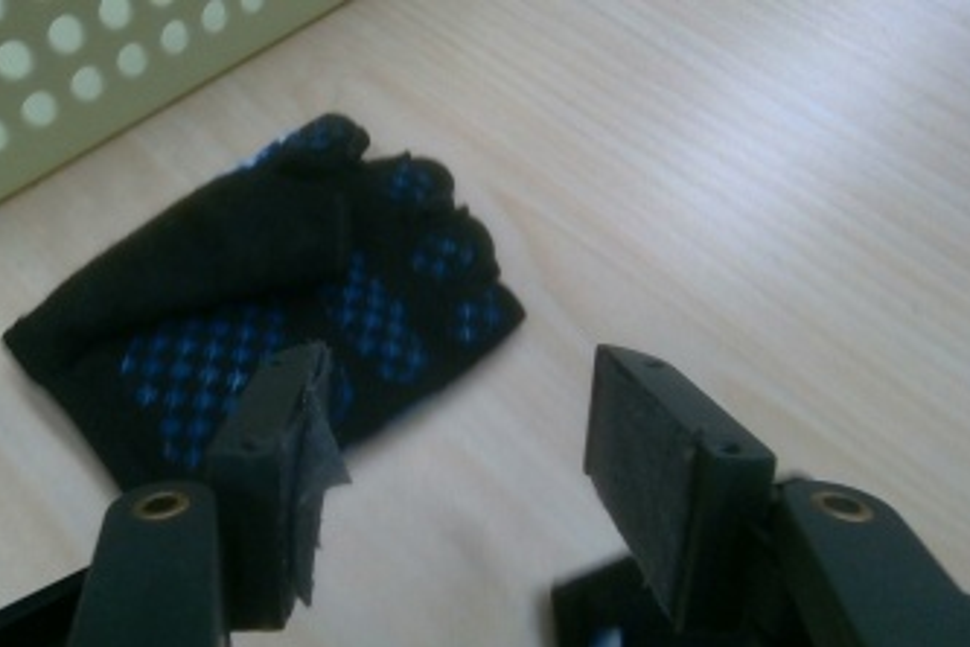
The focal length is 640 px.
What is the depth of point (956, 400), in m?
0.175
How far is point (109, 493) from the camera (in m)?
0.149
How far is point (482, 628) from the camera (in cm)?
14.0
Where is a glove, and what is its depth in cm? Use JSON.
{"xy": [284, 292], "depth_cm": 16.3}
